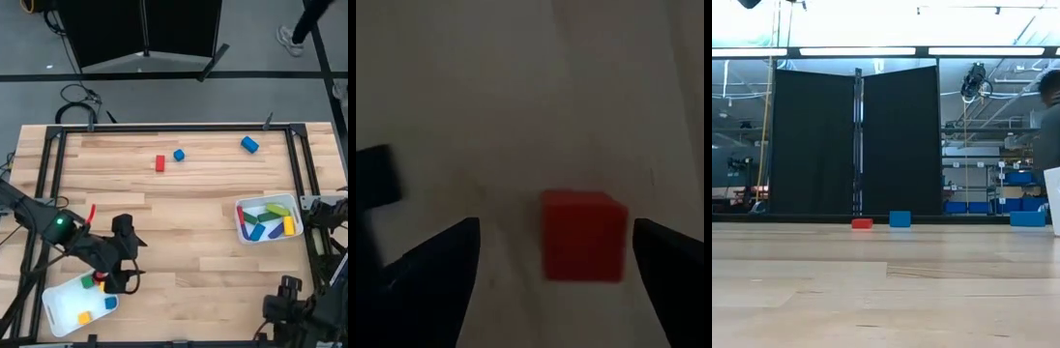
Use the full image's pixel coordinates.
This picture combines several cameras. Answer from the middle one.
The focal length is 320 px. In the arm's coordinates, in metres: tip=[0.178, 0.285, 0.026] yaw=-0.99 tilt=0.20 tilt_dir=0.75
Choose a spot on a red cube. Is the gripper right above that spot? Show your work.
Red cube: pixel (581, 235)
Where the gripper would land: (557, 218)
Offset right in the picture ≈ 0.009 m
Offset up in the picture ≈ -0.006 m
Picture right, in the arm's axes = (cos(yaw), sin(yaw)) = (cos(-0.99), sin(-0.99)) = (0.549, -0.836)
Picture up, in the arm's axes = (-sin(yaw), cos(yaw)) = (0.836, 0.549)
Move = offset right · picture right + offset up · picture up = 0.009 · (0.549, -0.836) + (-0.006) · (0.836, 0.549) = (0.000, -0.011) m
Goal = tip + move = (0.178, 0.285) + (0.000, -0.011) = (0.178, 0.274) m
Length of the move = √(0.000² + (-0.011)²) = 0.011 m
Lined up (within 0.02 m)? 0.011 < 0.02, so yes
